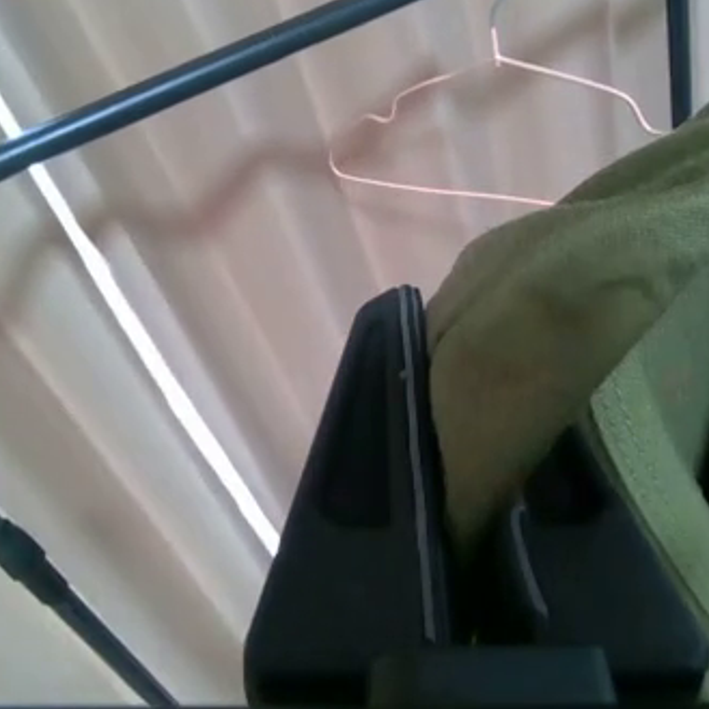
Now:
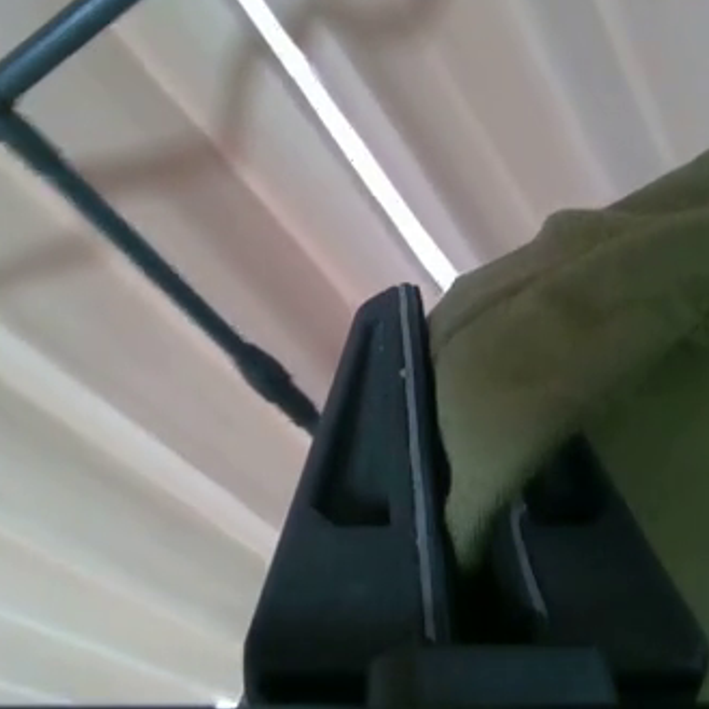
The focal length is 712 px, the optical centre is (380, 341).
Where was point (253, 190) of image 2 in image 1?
[26, 357]
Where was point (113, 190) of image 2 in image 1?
out of view
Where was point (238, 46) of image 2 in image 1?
[33, 235]
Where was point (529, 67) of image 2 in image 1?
[300, 280]
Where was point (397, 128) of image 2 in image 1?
[179, 319]
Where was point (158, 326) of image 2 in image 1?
out of view
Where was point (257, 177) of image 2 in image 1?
[33, 346]
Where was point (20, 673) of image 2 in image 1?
out of view
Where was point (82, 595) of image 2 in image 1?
out of view
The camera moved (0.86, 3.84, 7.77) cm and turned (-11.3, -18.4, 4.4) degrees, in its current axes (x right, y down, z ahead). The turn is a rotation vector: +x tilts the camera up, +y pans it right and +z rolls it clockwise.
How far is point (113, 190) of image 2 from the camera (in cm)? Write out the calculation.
Match in image 1: out of view, so can't triangulate
Depth by eye ~ 66.7 cm
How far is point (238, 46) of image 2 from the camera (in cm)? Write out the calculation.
Match in image 1: (33, 235)
Lens distortion: small
Corrected for the turn = (33, 235) rotated by (11.3, 18.4, -4.4) degrees = (265, 120)
Disparity in y = 120 - 46 = 74 px
Pixels from centre = 120 - 341 = -221 px
Depth = (focal length * move down - pixels from centre * move ahead) / disparity = (712 * 3.84 - (-221) * 7.77) / 74 = (2734.08 - (-1717.17)) / 74 = 4451.25 / 74 = 60.2 cm
